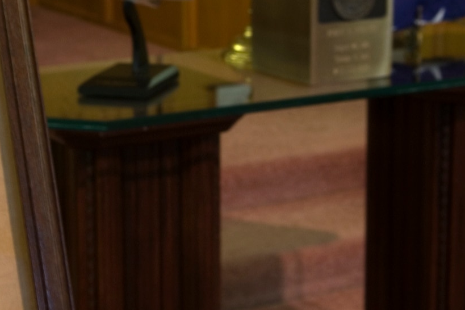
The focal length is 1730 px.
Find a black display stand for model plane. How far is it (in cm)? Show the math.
Position in the image: (133, 72)
Edges: (112, 98), (146, 46)
Span in pixels = √((146 − 112)² + (98 − 46)²) = 62 px
Real span ≈ 10.0 cm
Distance from the camera = focal length × real span ÷ span in pixels = 1730 × 10.0 ÷ 62 = 279.0 cm
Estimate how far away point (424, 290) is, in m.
3.095
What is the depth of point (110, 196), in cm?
274.2
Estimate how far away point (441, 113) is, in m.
3.014
